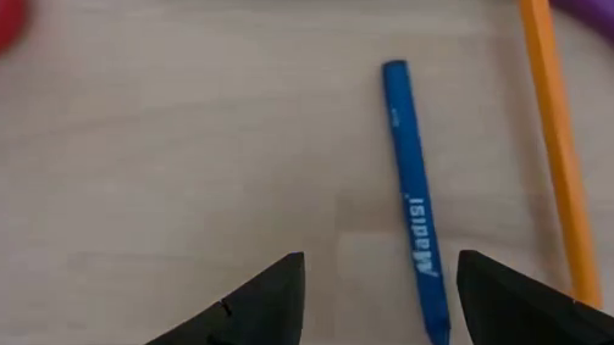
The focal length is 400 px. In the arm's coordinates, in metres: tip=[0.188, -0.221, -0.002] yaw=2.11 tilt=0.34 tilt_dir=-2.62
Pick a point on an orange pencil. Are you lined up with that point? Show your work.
Orange pencil: at (556, 137)
Spot straight below the gripper: (378, 262)
Offset right in the image ≈ 0.049 m
Offset up in the image ≈ 0.036 m
Image right, in the arm's axes = (cos(yaw), sin(yaw)) = (cos(2.11), sin(2.11)) = (-0.513, 0.858)
Image up, in the arm's axes = (-sin(yaw), cos(yaw)) = (-0.858, -0.513)
Move = offset right * image right + offset up * image up = 0.049 * (-0.513, 0.858) + 0.036 * (-0.858, -0.513) = (-0.056, 0.024) m
New position = tip + move = (0.188, -0.221) + (-0.056, 0.024) = (0.132, -0.197) m
Distance to move = sqrt((-0.056)^2 + 0.024^2) = 0.061 m
Lined up (within 0.02 m)? 0.061 >= 0.02, so no
